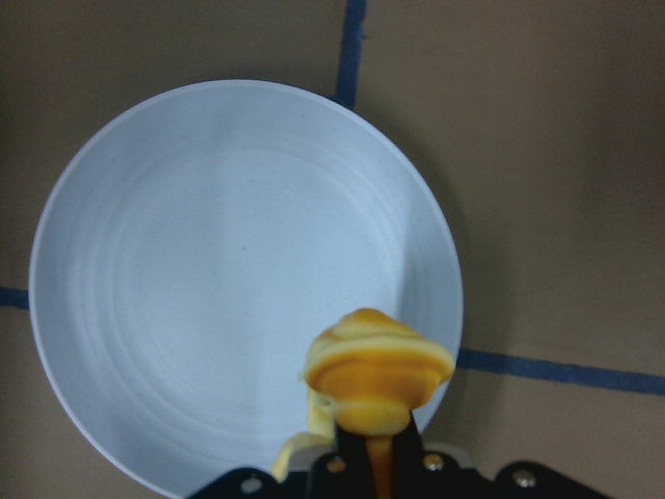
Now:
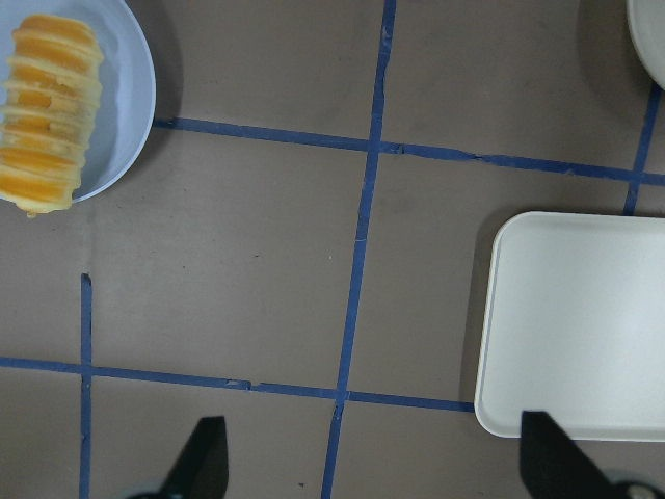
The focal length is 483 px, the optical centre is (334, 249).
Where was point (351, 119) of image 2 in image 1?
out of view
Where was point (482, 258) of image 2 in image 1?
out of view
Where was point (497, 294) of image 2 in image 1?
out of view
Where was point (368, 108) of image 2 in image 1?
out of view
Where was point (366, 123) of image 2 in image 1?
out of view
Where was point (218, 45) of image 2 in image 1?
[542, 234]
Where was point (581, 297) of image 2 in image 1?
out of view
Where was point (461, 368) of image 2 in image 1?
out of view
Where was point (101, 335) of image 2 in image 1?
out of view
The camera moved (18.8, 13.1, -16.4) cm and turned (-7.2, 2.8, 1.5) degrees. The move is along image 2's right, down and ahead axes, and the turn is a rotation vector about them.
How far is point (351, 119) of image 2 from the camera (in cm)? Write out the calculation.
In image 1: out of view, so can't triangulate
Depth by eye ≈ 41.9 cm
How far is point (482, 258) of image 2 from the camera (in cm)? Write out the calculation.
In image 1: out of view, so can't triangulate
Depth by eye ≈ 44.5 cm
